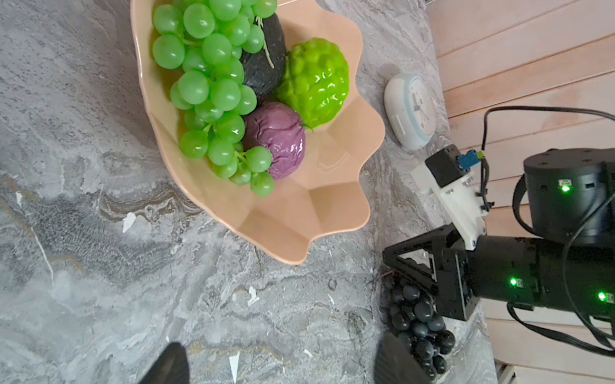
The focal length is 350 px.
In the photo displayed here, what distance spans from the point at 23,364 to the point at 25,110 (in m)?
0.131

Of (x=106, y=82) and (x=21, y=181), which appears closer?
(x=21, y=181)

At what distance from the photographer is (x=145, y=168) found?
0.244 m

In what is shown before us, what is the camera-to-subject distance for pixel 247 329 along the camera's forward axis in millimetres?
295

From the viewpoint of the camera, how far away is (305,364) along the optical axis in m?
0.337

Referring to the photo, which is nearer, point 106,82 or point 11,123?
point 11,123

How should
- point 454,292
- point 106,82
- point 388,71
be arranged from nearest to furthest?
point 106,82 → point 454,292 → point 388,71

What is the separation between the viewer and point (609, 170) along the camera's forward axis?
0.278 metres

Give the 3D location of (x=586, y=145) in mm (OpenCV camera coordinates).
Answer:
(478, -79, 644)

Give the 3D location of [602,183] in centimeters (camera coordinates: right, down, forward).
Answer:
(21.8, -0.8, 28.2)

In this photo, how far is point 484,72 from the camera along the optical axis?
2.381 ft

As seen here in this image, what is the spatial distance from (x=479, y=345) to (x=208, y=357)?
53.8cm

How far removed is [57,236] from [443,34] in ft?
2.603

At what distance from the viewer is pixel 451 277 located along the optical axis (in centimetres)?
35.7

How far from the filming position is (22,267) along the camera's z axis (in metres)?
0.188

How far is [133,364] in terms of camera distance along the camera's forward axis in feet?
0.746

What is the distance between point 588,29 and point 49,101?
78.9 cm

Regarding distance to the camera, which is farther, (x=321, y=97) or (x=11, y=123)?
(x=321, y=97)

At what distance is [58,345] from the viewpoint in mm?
198

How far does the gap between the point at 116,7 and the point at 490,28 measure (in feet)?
2.331

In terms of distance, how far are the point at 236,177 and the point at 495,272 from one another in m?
0.252

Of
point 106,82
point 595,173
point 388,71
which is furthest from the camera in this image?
point 388,71

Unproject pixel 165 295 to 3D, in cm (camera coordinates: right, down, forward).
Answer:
(-9.9, 6.6, 24.7)
